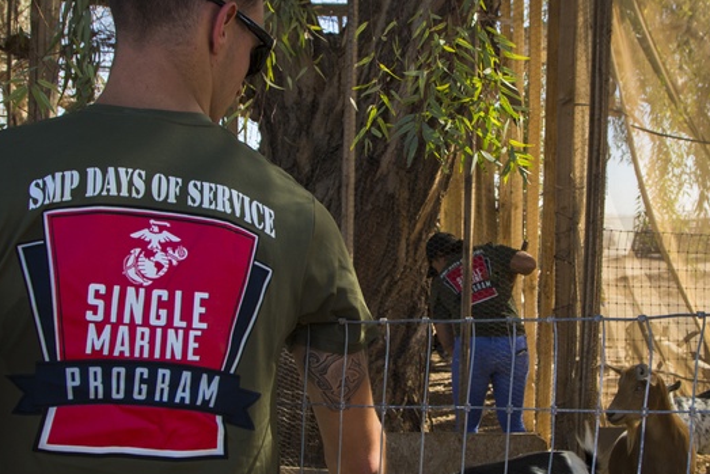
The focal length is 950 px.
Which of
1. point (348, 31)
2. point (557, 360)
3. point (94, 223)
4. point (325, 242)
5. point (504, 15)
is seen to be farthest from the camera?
point (504, 15)

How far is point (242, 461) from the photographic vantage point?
1435 mm

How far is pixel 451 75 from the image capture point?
14.7 ft

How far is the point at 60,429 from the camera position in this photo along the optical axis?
4.35 ft

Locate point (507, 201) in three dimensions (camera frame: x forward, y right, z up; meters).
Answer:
(7.36, 1.18, 0.27)

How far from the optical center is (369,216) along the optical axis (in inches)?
270

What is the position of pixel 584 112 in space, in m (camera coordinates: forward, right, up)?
(5.92, 1.43, 0.77)

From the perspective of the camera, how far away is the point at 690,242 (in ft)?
23.1

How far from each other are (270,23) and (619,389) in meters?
3.03

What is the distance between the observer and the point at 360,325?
159 cm

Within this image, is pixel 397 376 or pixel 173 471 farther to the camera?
pixel 397 376

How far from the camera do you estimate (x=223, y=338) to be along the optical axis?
140 centimetres

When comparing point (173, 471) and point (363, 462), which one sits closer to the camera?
point (173, 471)

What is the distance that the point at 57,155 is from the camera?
1340mm

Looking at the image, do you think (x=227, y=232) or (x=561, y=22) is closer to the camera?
(x=227, y=232)

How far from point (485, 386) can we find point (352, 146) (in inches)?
103

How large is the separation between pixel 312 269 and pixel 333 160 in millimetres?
5276

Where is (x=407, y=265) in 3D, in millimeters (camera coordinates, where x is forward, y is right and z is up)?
(7091, 399, -216)

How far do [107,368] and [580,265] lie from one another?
15.6 ft

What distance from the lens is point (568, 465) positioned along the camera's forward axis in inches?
191

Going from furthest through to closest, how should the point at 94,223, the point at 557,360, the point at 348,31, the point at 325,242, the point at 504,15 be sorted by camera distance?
the point at 504,15 → the point at 557,360 → the point at 348,31 → the point at 325,242 → the point at 94,223

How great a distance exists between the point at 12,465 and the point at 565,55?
16.5 ft

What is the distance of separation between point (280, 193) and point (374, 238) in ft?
17.8
